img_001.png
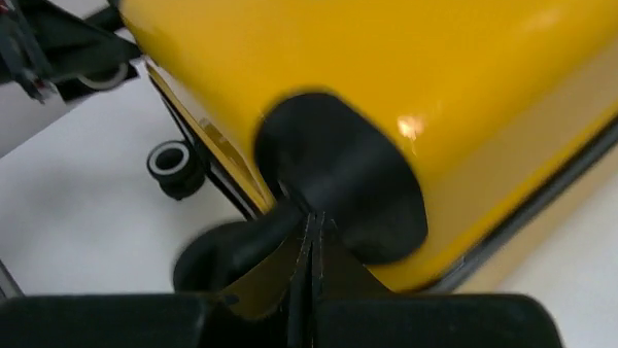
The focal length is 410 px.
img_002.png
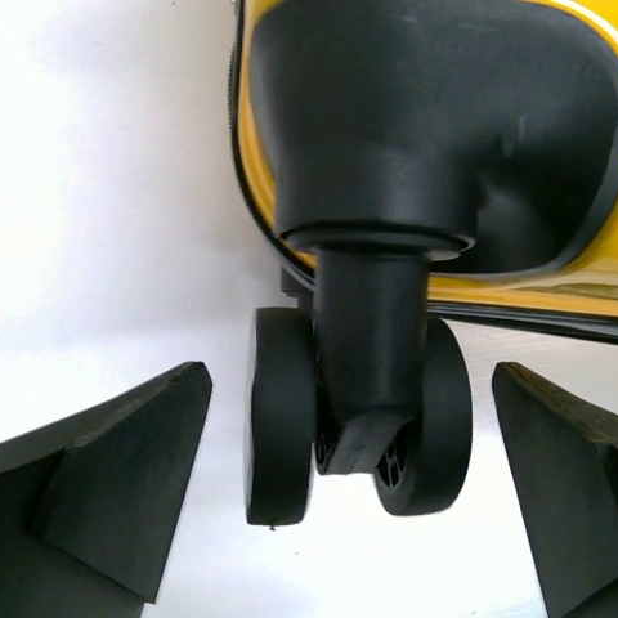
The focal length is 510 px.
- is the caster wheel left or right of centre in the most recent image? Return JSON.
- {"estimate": "right"}
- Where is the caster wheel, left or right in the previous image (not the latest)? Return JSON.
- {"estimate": "left"}
